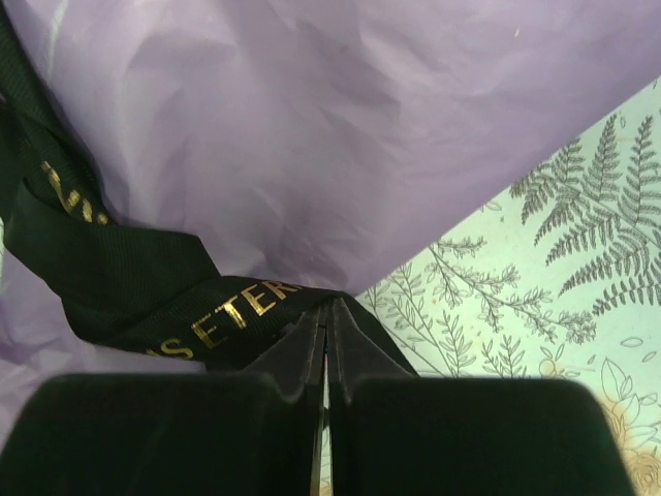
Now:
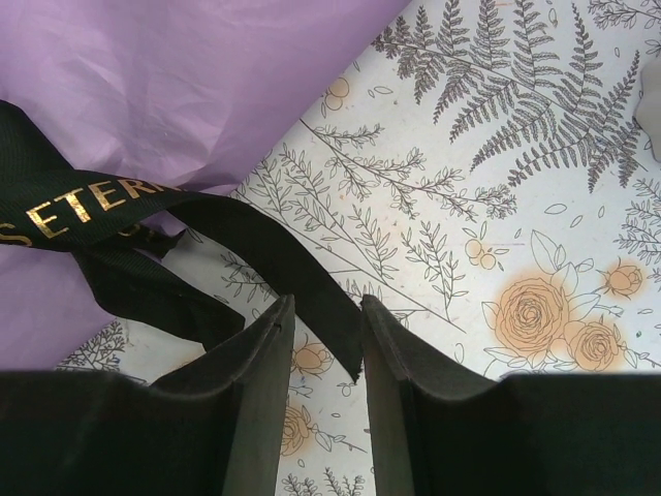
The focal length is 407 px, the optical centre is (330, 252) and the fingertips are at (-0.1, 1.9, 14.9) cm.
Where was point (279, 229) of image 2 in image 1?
[372, 323]
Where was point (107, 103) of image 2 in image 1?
[266, 226]
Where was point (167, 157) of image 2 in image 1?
[305, 275]
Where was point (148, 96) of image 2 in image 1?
[305, 226]
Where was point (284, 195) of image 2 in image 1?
[381, 292]
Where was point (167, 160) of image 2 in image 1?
[305, 278]
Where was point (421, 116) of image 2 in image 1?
[524, 236]
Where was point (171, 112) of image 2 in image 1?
[323, 241]
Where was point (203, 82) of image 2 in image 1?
[363, 224]
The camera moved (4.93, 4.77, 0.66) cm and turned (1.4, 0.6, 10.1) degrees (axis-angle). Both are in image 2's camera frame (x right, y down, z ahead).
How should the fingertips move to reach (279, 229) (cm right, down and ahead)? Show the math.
Same point in image 1: (372, 323)
Lens distortion: small
Without the rotation = (372, 323) rotated by (-1.4, -0.6, -10.1) degrees = (381, 325)
Parallax in x = 381 - 279 = 102 px
Pixels from centre = 381 - 330 = 51 px
Depth = (focal length × move right - pixels from centre × move ahead) / parallax = (407 × 4.93 - 51 × 0.66) / 102 = (2006.51 - 33.66) / 102 = 1972.85 / 102 = 19.3 cm
Right of the camera = (x - centre x) × depth / focal length = (279 - 330) × 19.3 / 407 = -2.4 cm
Down from the camera = (y - centre y) × depth / focal length = (229 - 252) × 19.3 / 407 = -1.1 cm
From the fingertips = (right, down, depth) - fingertips = (-2.4, -1.1, 19.3) - (-0.1, 1.9, 14.9) = (-2.3, -3.0, 4.4) cm
Between the fingers? no
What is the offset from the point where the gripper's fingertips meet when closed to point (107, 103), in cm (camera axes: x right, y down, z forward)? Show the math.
Same point in image 1: (266, 226)
Lens distortion: small
Without the rotation = (266, 226) rotated by (-1.4, -0.6, -10.1) degrees = (259, 248)
Parallax in x = 259 - 107 = 152 px
Pixels from centre = 259 - 330 = -71 px
Depth = (focal length × move right - pixels from centre × move ahead) / parallax = (407 × 4.93 - (-71) × 0.66) / 152 = (2006.51 - (-46.86)) / 152 = 2053.37 / 152 = 13.5 cm
Right of the camera = (x - centre x) × depth / focal length = (107 - 330) × 13.5 / 407 = -7.4 cm
Down from the camera = (y - centre y) × depth / focal length = (103 - 252) × 13.5 / 407 = -4.9 cm
From the fingertips = (right, down, depth) - fingertips = (-7.4, -4.9, 13.5) - (-0.1, 1.9, 14.9) = (-7.3, -6.8, -1.4) cm
Between the fingers? no
